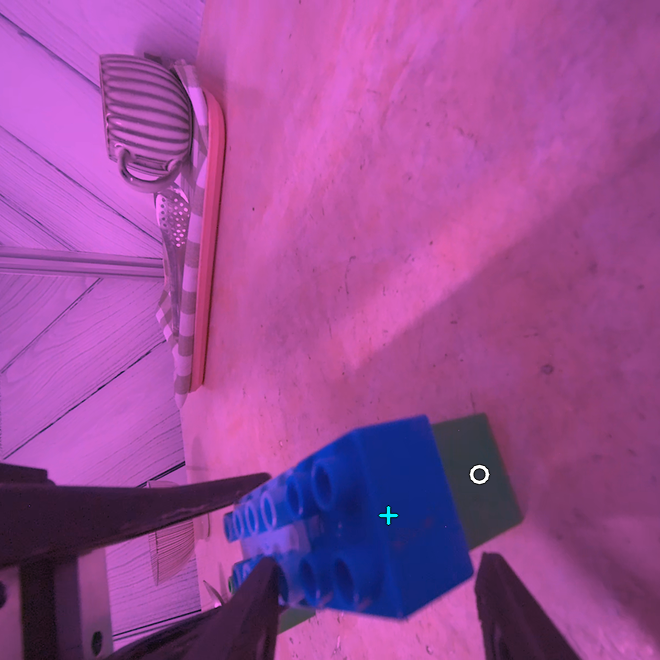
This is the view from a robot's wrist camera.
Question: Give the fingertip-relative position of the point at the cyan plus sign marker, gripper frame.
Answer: To land the fingertips on the point at the cyan plus sign marker, translate the gripper 0.0cm right, 3.1cm up and 1.3cm back.

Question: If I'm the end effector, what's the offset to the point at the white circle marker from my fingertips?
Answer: Using the gripper's own axes, the move from the fingertips to the point at the white circle marker is 2.6cm right, 1.3cm up and 1.5cm forward.

